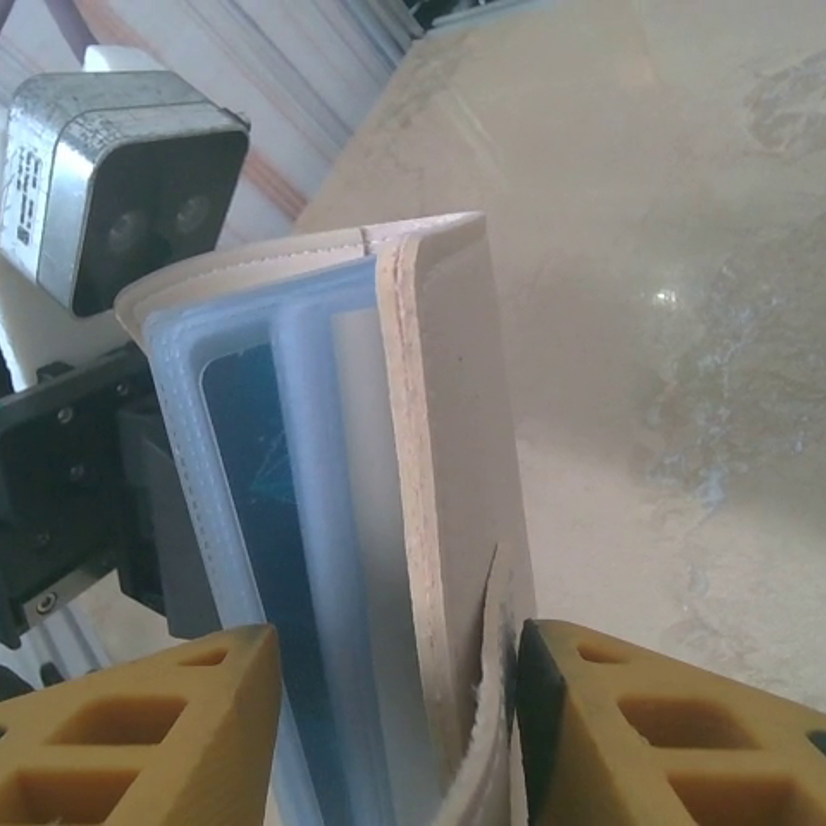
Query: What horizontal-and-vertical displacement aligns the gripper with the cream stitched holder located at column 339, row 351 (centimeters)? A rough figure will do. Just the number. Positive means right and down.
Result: [-1, -4]
